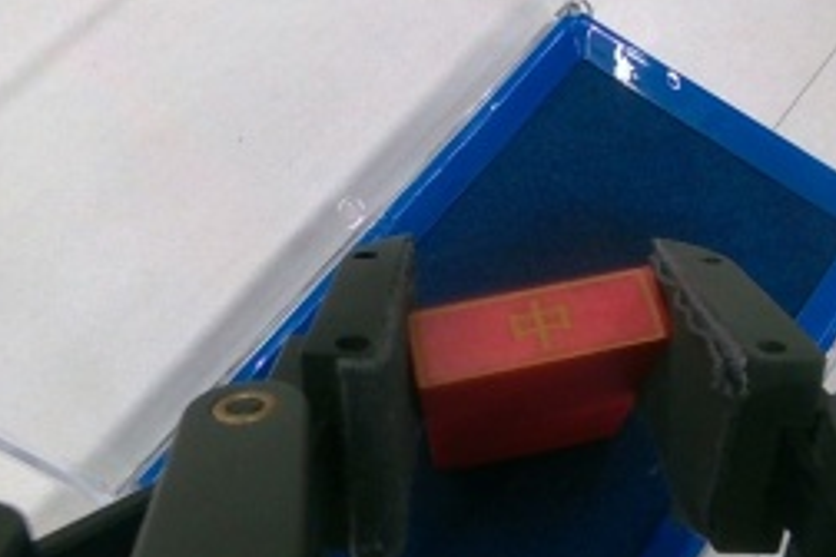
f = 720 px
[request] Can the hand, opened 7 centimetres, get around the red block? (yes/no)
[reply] Yes.
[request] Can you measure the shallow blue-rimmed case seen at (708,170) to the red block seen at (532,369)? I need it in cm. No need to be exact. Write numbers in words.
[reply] Seven centimetres.
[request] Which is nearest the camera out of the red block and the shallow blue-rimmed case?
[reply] The red block.
